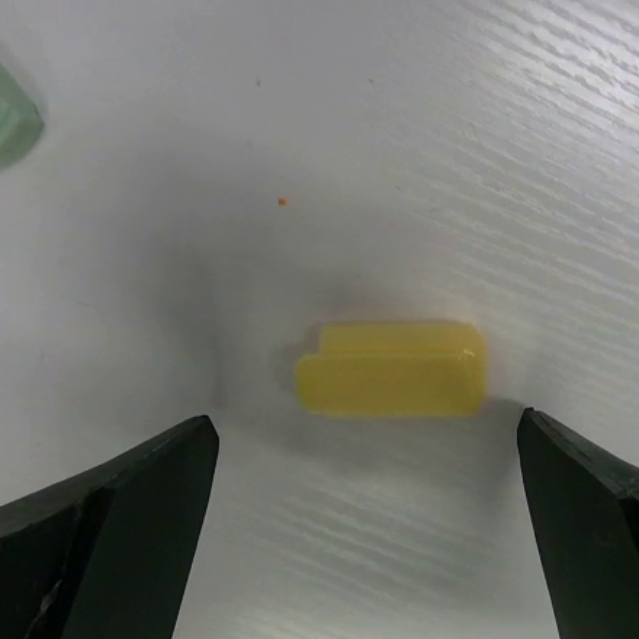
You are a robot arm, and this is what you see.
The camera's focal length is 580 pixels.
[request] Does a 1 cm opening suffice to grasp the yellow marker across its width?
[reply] no
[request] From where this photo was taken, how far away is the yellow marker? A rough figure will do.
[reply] 14 cm
